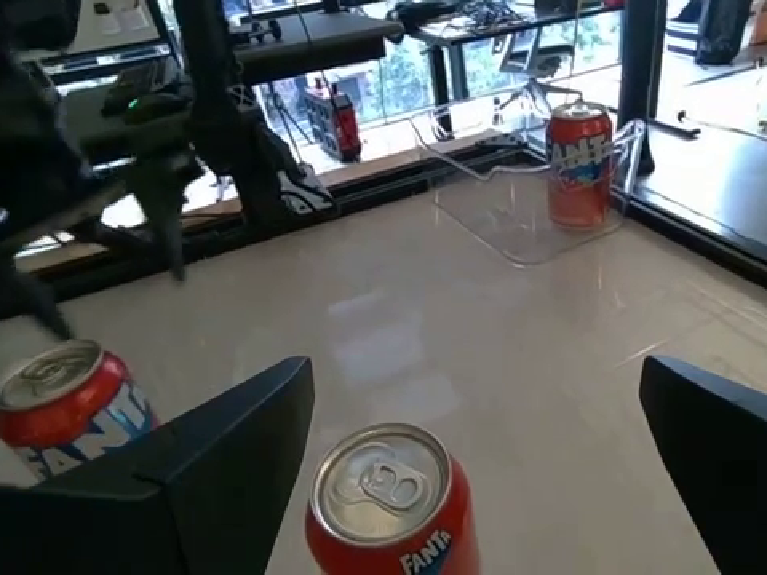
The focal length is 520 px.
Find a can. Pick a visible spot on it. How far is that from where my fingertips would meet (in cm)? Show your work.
Where the fingertips would meet: at (485, 375), depth ≈ 10.9 cm
Can: at (390, 499), depth ≈ 19.2 cm
Forward = object depth − fingertip depth = 19.2 − 10.9 = 8.3 cm
Right of the fingertips ≈ -2.7 cm
Down from the fingertips ≈ 6.0 cm
Distance = √(forward² + right² + down²) = √(8.3² + (-2.7)² + 6.0²) = 10.6 cm
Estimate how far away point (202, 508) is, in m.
0.066
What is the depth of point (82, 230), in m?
0.348
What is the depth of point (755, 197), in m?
2.360
